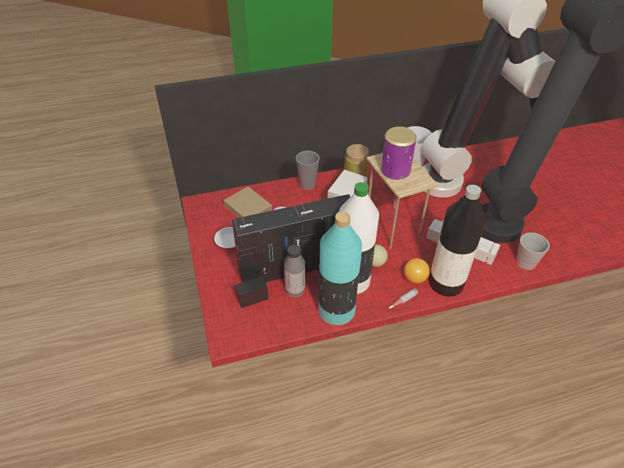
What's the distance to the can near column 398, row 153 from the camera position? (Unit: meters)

1.27 m

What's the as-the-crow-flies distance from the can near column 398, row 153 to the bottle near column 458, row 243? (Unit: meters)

0.25 m

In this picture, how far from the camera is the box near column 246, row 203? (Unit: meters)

1.53 m

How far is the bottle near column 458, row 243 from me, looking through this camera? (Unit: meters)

1.21 m

